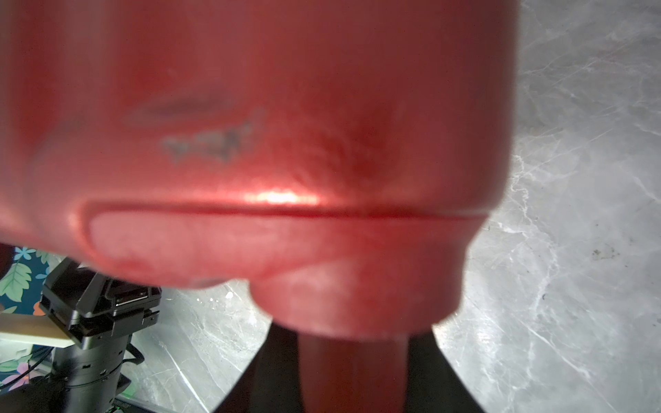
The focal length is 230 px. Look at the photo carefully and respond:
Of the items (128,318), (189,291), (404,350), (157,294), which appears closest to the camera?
(404,350)

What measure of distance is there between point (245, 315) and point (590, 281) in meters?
0.398

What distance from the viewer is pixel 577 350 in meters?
0.214

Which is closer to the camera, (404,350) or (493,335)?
(404,350)

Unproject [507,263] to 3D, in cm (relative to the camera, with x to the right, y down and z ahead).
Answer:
(16.2, 6.0, 23.2)

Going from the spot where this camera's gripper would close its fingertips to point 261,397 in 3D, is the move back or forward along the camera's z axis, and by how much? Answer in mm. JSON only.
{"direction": "back", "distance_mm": 36}

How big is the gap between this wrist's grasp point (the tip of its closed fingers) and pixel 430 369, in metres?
0.038

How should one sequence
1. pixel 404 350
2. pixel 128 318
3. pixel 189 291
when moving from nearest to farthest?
pixel 404 350 < pixel 128 318 < pixel 189 291

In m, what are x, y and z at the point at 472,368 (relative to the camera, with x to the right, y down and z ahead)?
(0.133, 0.167, 0.242)

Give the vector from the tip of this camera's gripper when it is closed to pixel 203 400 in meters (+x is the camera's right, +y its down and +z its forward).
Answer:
(-0.221, 0.244, 0.265)

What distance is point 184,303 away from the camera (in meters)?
0.371

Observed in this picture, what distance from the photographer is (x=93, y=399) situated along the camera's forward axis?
0.811 ft

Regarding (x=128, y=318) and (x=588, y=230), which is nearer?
(x=588, y=230)

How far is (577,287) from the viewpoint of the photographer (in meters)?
0.214

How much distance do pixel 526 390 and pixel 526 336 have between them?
51 mm

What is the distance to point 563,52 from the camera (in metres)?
0.217

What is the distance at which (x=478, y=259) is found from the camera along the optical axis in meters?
0.239

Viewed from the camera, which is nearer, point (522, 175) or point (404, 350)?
point (404, 350)

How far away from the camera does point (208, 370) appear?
35.6 centimetres

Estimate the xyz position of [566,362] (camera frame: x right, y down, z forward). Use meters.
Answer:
(0.209, 0.145, 0.217)

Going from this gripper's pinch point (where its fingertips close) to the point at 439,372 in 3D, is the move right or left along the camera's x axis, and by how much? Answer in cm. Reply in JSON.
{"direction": "right", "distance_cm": 2.8}

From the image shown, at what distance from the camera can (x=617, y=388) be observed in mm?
205

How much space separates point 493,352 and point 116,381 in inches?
16.68

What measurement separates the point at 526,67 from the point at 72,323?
0.498 m

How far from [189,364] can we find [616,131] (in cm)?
60.2

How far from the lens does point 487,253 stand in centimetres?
23.7
